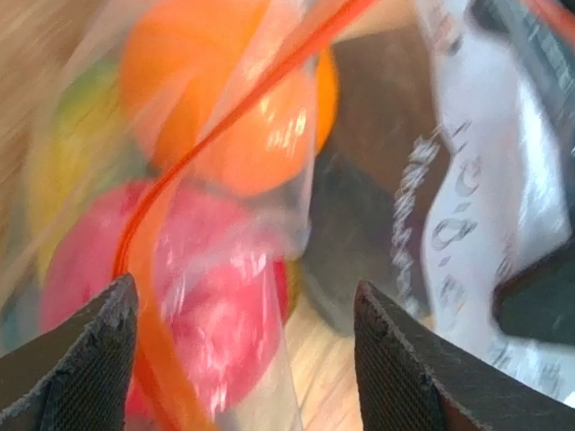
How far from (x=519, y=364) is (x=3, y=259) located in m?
0.216

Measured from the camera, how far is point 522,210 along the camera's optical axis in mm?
148

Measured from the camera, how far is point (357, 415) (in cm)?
38.9

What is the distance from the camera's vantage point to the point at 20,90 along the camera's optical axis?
0.283 metres

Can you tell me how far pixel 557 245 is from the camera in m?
0.146

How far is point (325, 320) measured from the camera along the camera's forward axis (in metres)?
0.368

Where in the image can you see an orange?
[230, 89]

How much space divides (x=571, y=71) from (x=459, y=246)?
4.7 cm

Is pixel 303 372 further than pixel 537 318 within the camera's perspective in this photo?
Yes

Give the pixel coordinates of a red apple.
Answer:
(221,343)

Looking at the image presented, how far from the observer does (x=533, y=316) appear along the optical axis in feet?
0.477

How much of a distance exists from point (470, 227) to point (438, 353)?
63 mm

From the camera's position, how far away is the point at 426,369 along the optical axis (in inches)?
3.81

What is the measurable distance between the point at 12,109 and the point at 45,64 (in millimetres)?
25

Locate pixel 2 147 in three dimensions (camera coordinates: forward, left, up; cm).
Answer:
(27.9, 12.4, 2.9)

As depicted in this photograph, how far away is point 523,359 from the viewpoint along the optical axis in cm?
15.7

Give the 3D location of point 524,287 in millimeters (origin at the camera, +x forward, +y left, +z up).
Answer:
(144, -50, -15)
